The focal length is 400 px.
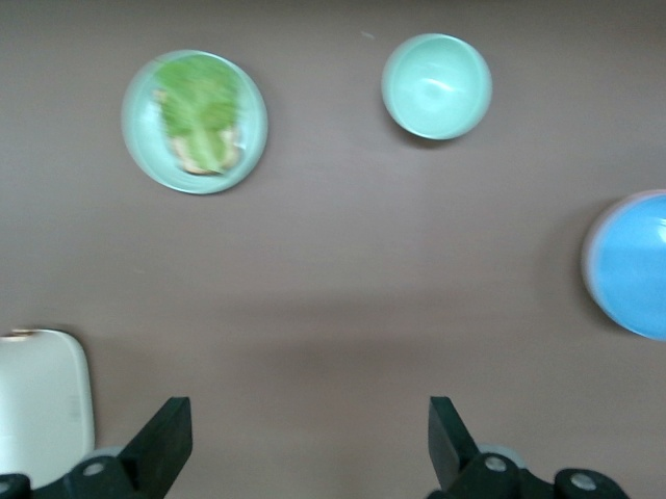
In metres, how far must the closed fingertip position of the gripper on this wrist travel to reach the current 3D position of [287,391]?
0.500

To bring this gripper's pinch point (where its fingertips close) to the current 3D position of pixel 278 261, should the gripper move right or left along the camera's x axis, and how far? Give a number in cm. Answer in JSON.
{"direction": "left", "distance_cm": 7.8}

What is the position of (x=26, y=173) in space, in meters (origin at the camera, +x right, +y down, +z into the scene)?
(-0.477, -0.125, 0.615)

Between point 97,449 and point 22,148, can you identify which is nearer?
point 22,148

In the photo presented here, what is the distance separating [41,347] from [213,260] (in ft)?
0.908

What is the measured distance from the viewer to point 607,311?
57.7cm

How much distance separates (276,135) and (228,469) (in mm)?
536

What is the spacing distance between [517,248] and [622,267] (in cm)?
15.2

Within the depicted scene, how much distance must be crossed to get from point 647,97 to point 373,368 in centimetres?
56.3

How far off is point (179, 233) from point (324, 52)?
345 mm

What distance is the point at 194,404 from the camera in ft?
2.110

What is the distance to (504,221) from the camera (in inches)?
23.54

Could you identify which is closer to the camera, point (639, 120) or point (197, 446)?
point (639, 120)

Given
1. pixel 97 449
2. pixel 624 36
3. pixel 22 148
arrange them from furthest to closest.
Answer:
pixel 97 449
pixel 22 148
pixel 624 36

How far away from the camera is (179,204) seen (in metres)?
0.612

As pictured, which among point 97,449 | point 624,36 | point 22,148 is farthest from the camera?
point 97,449

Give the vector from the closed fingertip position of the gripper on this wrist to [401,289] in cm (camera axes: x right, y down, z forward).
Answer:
(10.9, -0.8, 44.8)

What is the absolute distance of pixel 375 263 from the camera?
0.610 m

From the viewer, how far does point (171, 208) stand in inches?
24.14

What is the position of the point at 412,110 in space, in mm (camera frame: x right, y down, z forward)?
(109, -205, 573)

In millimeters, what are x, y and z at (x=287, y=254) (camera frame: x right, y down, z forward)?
(-74, 0, 614)

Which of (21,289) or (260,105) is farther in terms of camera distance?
(21,289)

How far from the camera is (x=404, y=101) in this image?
22.43 inches

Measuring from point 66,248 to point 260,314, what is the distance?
322 millimetres

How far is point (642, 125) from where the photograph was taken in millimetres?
578

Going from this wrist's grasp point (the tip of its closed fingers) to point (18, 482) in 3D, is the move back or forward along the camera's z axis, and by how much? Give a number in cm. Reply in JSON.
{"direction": "back", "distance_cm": 6.7}

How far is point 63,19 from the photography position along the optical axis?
0.591 metres
